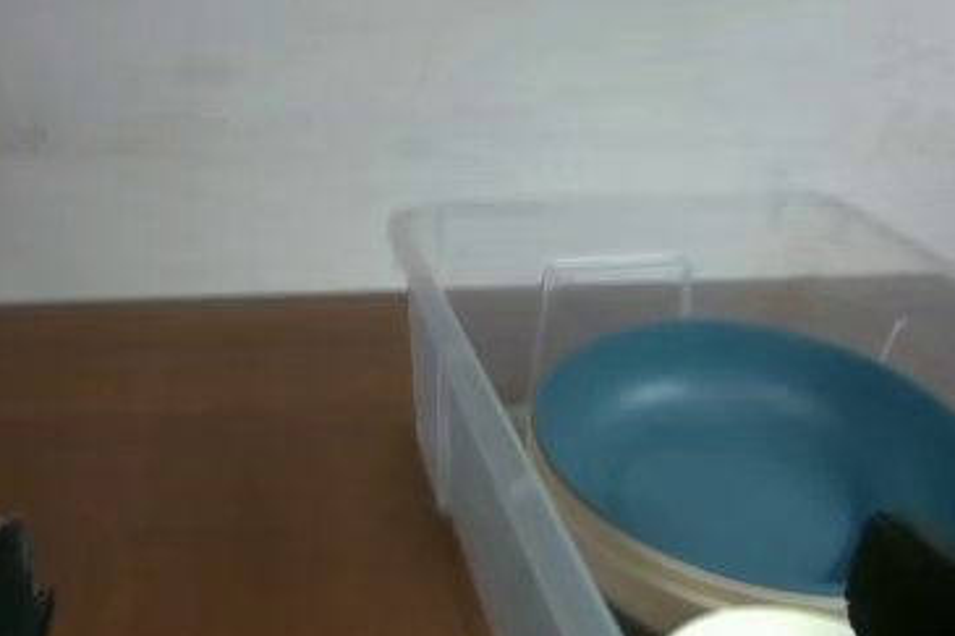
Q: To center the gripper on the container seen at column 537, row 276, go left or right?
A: right
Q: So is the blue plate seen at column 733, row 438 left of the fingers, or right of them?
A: right
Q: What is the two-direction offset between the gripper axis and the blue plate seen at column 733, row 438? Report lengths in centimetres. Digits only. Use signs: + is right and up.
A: 15, -22
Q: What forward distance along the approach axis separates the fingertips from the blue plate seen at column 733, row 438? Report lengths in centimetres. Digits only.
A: 30
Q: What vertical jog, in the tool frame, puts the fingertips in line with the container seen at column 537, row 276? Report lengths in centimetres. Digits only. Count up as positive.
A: -15
